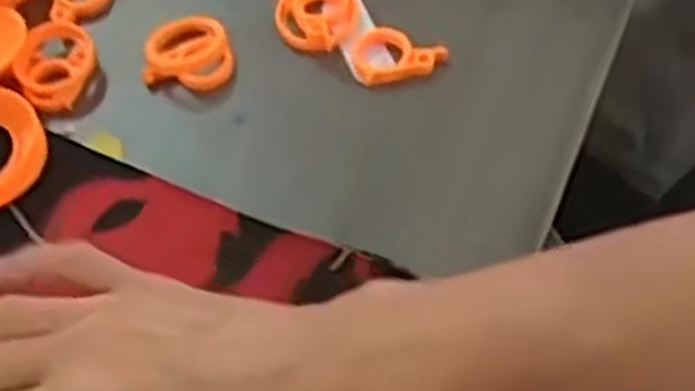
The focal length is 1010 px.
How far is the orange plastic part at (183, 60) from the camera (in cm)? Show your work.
Edges: (143, 55), (234, 55)
True span: about 3.9 cm
Span in pixels = 234 - 143 = 91 px
Distance = focal length * true span / span in pixels = 1010 * 3.9 / 91 = 43.3 cm
